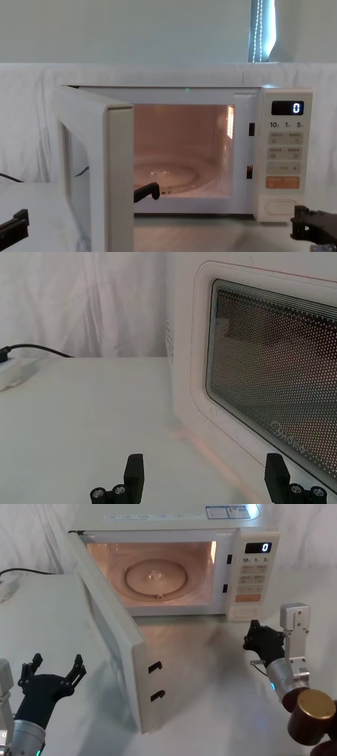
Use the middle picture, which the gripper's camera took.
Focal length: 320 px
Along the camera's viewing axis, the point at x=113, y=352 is 69 centimeters out.
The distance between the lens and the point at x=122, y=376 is 55 centimeters.
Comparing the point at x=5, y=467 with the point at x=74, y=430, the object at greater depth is the point at x=74, y=430.
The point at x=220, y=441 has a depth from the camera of 32 centimeters.
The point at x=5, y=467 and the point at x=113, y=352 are 38 centimeters apart.
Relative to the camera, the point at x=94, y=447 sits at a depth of 37 centimeters.
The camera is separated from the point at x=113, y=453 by 36 centimeters.
